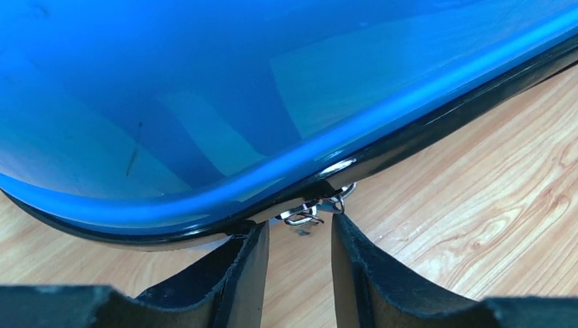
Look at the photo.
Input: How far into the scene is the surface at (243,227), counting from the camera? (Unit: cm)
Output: Its depth is about 10.8 cm.
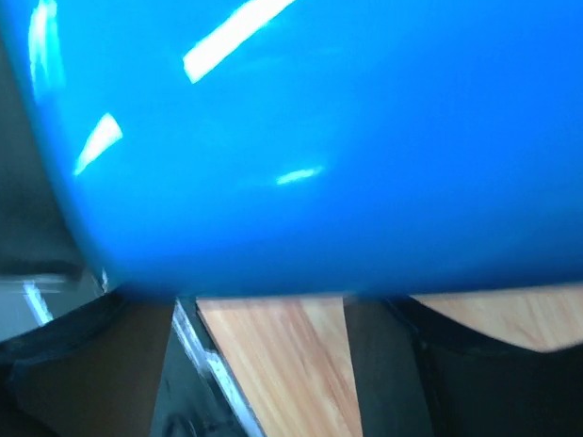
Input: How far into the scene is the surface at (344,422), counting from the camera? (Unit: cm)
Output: Its depth is about 27.4 cm.
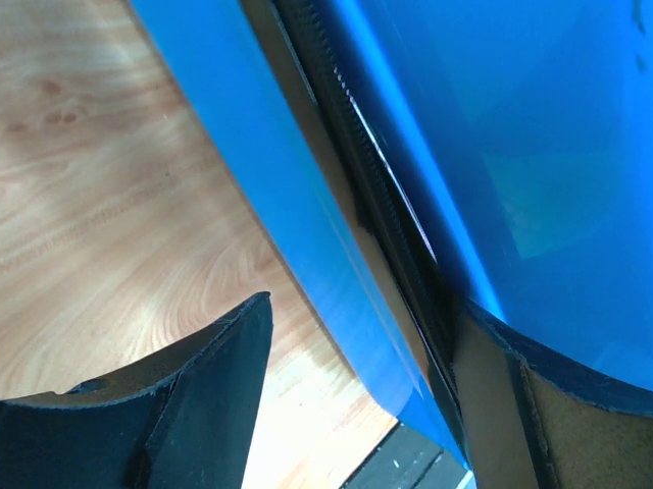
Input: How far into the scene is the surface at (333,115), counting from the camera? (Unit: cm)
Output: Its depth is about 10.4 cm.
